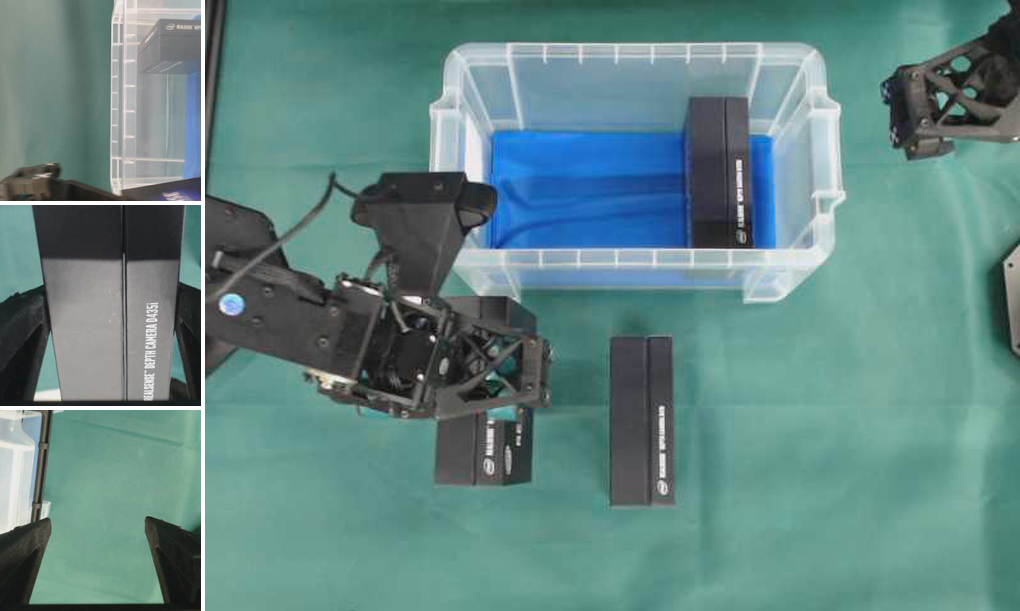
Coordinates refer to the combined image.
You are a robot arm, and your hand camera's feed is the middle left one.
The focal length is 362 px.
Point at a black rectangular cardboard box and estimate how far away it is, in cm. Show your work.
Position in the image: (112, 273)
Edge pixels: (42, 272), (179, 272)
Size in pixels = 179 - 42 = 137 px
Real size ≈ 5.3 cm
Depth = focal length * real size / size in pixels = 362 * 5.3 / 137 = 14.0 cm
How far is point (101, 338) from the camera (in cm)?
15.7
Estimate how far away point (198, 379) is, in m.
0.13
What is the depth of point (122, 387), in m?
0.17
